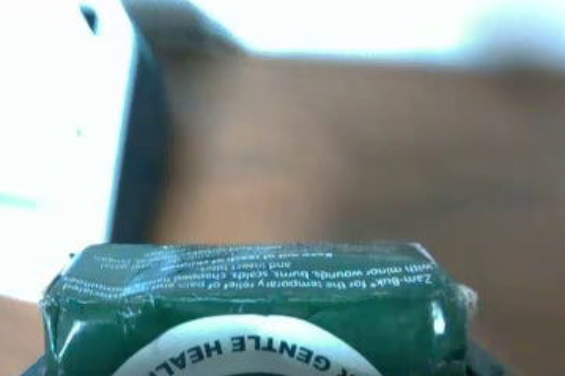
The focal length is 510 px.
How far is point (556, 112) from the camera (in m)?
0.24
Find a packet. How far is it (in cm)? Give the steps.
Pixel: (254, 361)
Opposite edges: (46, 360), (463, 360)
Size in the image = 463 - 46 = 417 px
True size: about 6.0 cm
Distance from the camera = focal length * true size / size in the image = 510 * 6.0 / 417 = 7.3 cm
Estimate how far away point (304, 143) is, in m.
0.26
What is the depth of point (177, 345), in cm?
7.1
